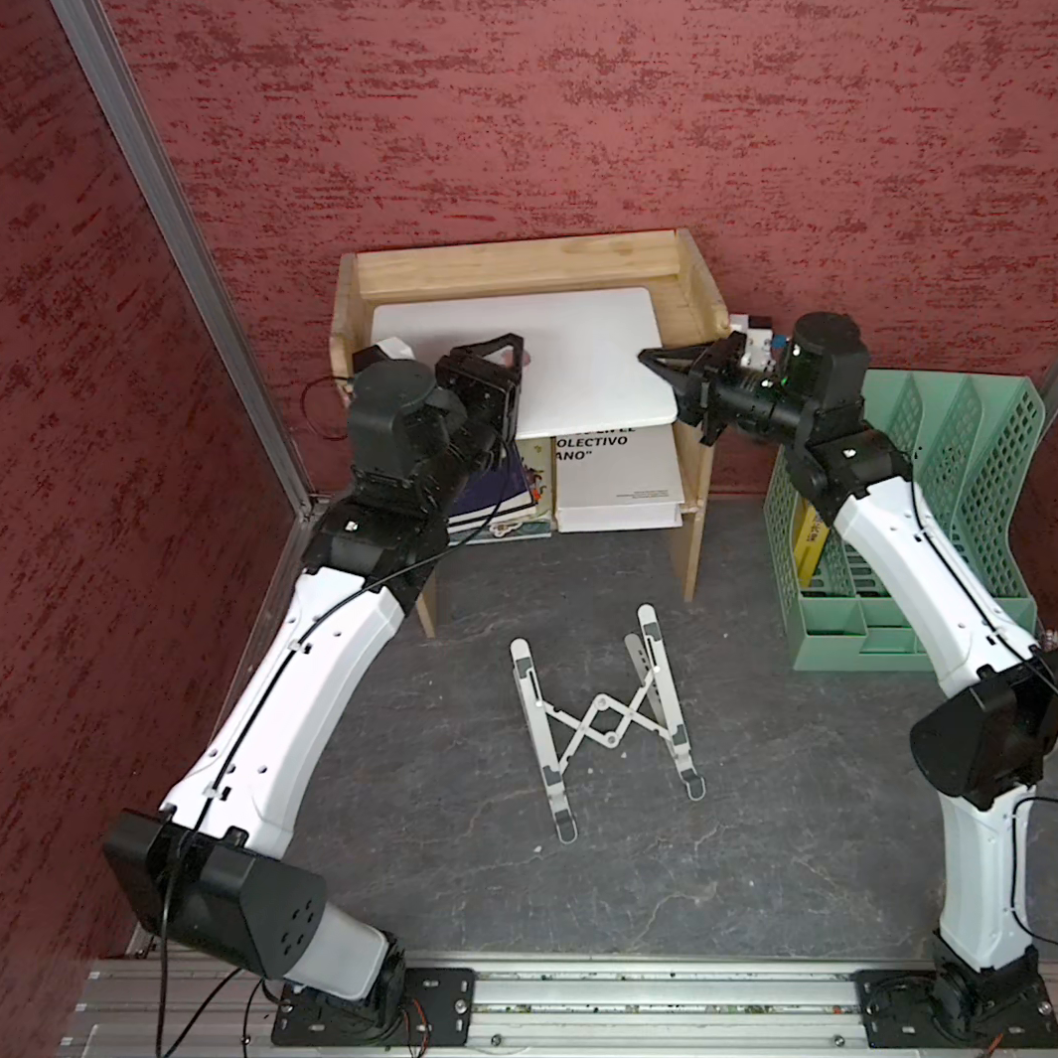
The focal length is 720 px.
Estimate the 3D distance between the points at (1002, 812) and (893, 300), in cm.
69.3
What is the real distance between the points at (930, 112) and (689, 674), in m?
0.738
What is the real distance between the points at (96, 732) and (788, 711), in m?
0.825
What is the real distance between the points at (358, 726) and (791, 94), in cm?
92.6
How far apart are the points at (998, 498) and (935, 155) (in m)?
0.488
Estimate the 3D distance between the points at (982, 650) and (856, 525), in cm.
14.0
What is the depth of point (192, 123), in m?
0.819
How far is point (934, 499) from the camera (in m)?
1.110
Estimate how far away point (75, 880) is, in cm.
75.0
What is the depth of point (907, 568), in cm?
57.4
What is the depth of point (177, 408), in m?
0.913
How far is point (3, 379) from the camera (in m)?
0.656
